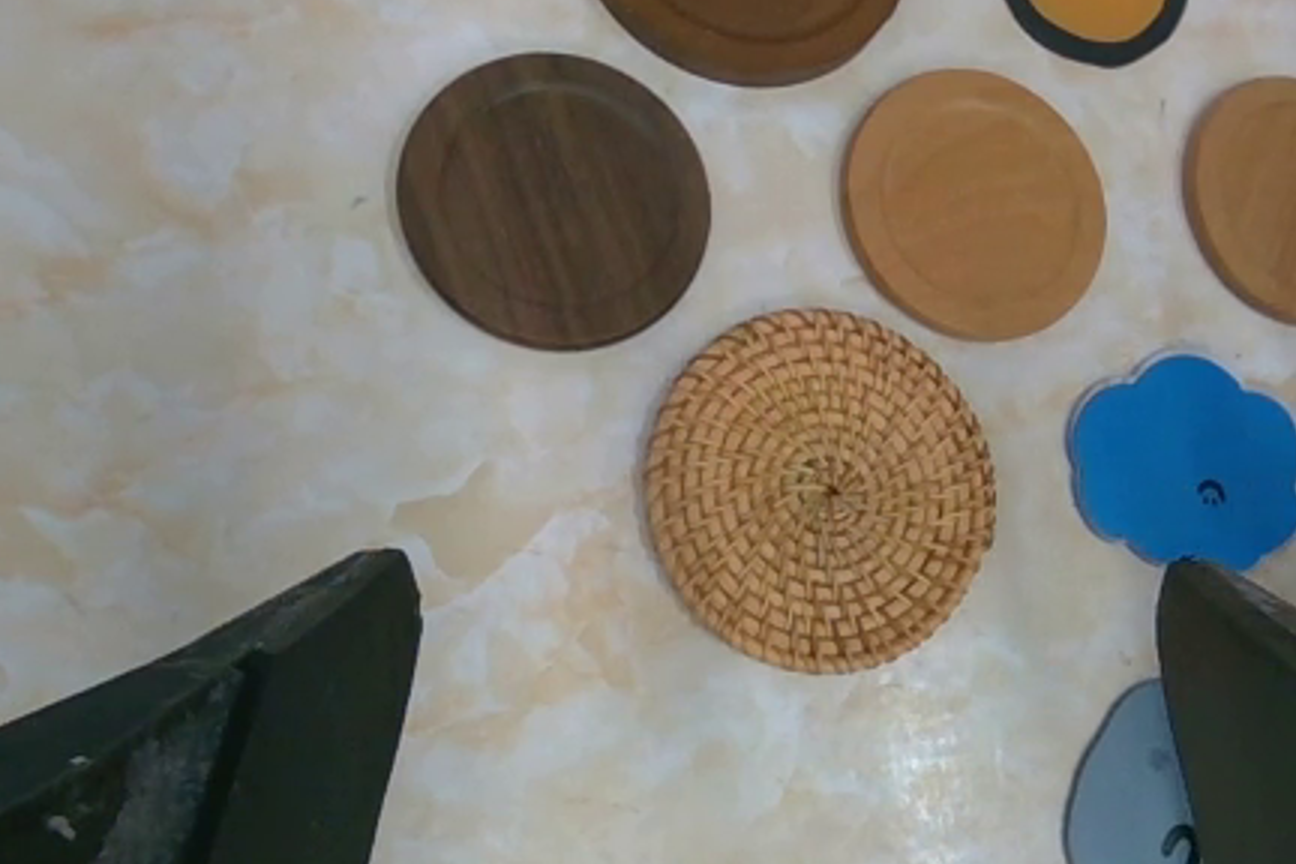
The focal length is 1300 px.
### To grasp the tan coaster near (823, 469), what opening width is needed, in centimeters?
10.6 cm

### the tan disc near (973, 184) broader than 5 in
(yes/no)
No

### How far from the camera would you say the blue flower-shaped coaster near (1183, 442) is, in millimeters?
423 mm

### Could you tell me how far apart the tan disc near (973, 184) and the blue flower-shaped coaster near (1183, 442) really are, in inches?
4.3 in

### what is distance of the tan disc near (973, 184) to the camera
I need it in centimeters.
41.5 cm

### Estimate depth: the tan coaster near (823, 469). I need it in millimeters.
383 mm

